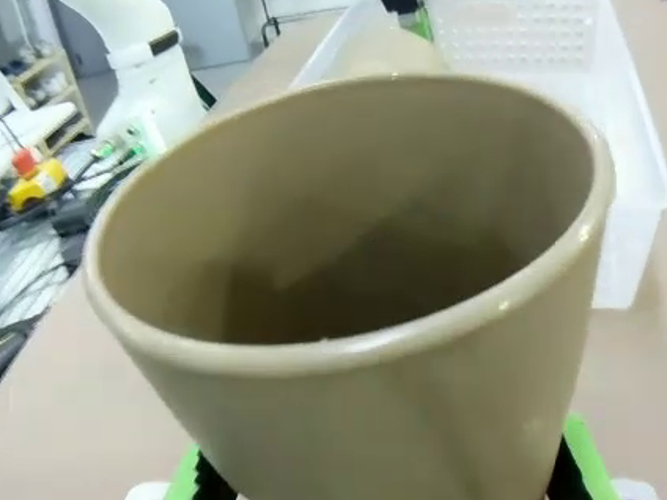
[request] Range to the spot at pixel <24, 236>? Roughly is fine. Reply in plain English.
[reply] Its depth is about 0.80 metres.
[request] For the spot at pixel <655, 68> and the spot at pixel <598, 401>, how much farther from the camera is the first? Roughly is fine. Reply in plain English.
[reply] 0.27 metres behind.
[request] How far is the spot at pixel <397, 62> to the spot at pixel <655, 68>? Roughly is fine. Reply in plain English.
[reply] ~0.34 metres
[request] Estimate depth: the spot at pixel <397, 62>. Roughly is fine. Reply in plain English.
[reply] Approximately 0.32 metres.
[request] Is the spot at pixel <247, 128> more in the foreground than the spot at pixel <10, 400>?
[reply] yes
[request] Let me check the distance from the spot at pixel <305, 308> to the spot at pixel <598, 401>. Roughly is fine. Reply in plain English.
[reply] My estimate is 0.15 metres.
